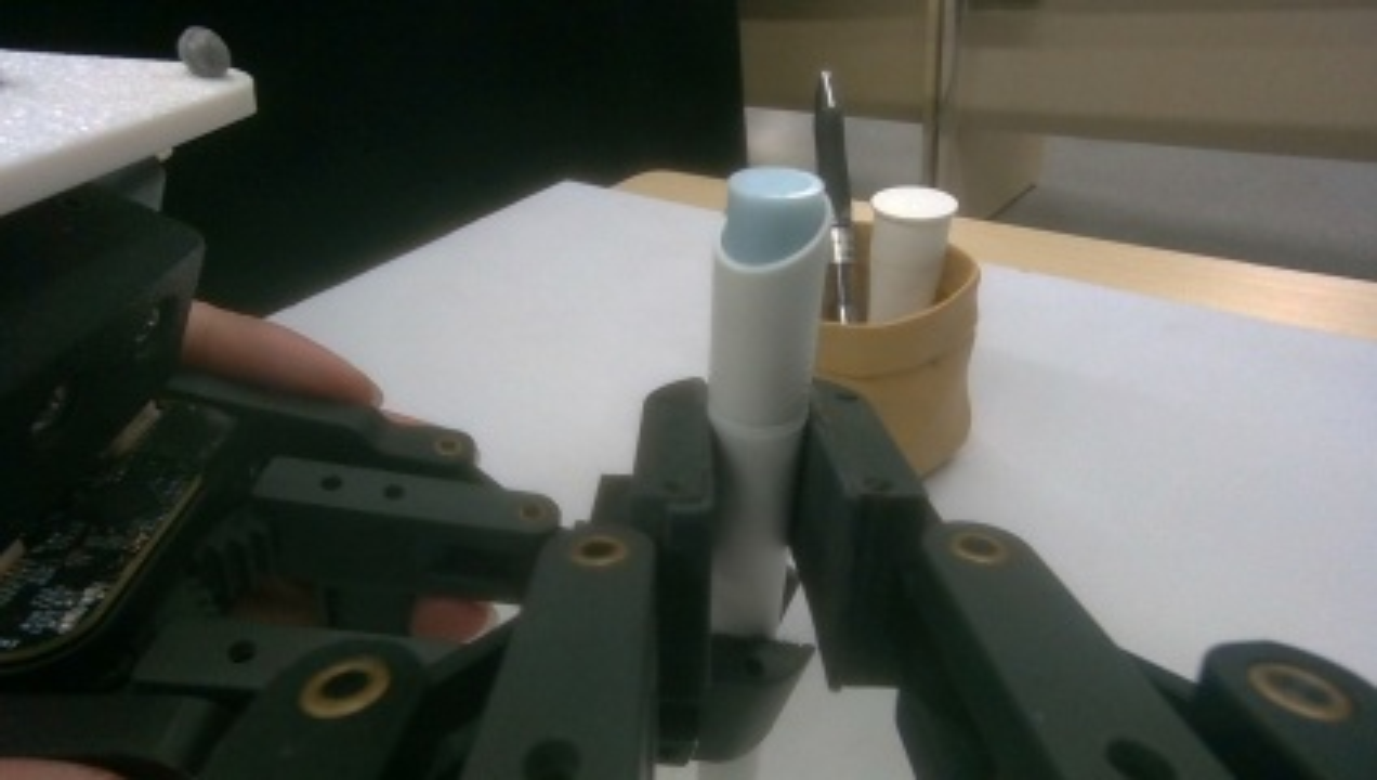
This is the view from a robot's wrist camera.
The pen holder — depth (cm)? 21.8 cm
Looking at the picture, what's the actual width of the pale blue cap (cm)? 1.0 cm
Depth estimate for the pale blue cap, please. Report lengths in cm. 7.2 cm
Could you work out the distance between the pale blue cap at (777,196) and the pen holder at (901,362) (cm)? 15.7 cm
